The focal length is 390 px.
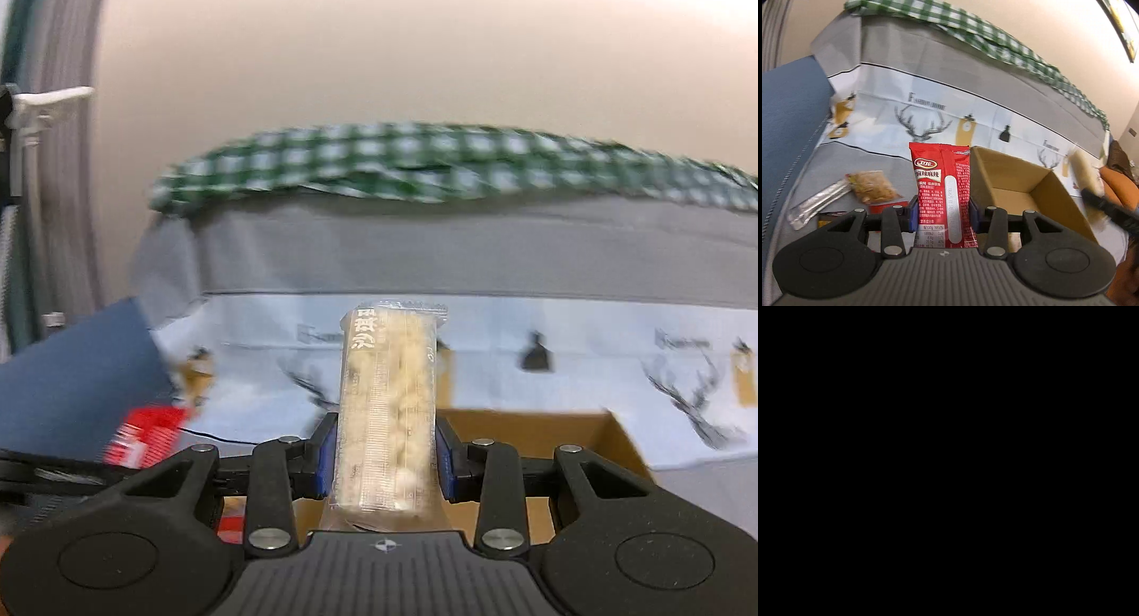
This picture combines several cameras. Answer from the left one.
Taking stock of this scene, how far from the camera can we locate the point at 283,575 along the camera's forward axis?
0.149 ft

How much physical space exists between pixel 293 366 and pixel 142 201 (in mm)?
648

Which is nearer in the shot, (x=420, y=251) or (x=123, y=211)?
(x=420, y=251)

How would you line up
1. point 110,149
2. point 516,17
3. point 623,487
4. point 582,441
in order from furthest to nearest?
point 110,149 > point 516,17 > point 582,441 > point 623,487

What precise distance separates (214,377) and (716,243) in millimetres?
979

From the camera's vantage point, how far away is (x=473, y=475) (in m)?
0.090

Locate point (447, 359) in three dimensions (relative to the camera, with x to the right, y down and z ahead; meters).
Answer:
(0.109, 0.082, 0.621)

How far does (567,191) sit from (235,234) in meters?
0.571

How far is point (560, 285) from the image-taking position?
1.981 ft

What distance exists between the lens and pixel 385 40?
692mm

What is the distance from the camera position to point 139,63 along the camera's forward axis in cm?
77.3

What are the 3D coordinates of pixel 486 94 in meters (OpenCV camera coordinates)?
(0.210, -0.425, 0.682)

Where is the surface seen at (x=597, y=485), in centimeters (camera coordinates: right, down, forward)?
(5.0, 4.0, 7.3)

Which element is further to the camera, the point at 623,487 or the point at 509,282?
the point at 509,282

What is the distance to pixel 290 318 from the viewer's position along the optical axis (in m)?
0.651

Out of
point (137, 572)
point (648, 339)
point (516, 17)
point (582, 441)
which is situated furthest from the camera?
point (516, 17)

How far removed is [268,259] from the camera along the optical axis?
25.88 inches

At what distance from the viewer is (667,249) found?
0.569 m

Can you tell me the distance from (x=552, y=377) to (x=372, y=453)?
21.80 inches

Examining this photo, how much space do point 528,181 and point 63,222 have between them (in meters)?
1.070

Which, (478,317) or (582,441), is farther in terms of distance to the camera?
(478,317)

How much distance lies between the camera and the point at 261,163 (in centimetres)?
64.3

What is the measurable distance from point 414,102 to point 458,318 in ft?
1.434
